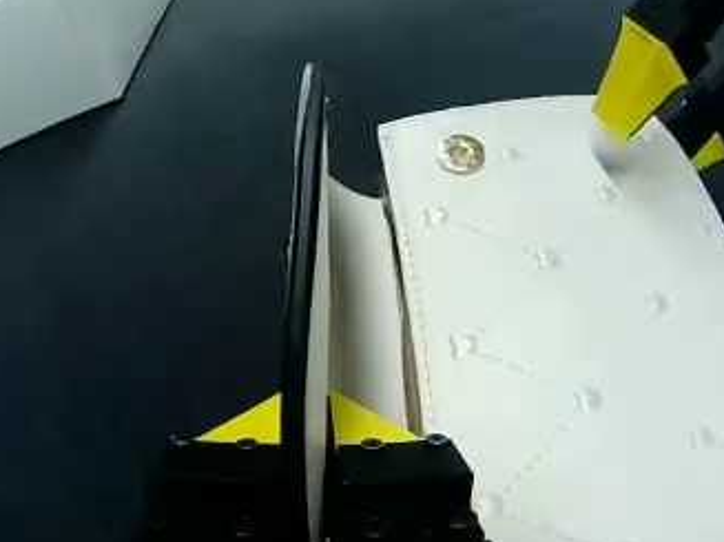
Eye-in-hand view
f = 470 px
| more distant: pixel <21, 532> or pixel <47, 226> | pixel <47, 226> |
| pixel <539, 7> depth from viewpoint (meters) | 0.332 |
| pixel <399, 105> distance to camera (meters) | 0.293 |
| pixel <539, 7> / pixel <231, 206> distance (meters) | 0.302 |
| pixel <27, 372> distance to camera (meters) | 0.234 |
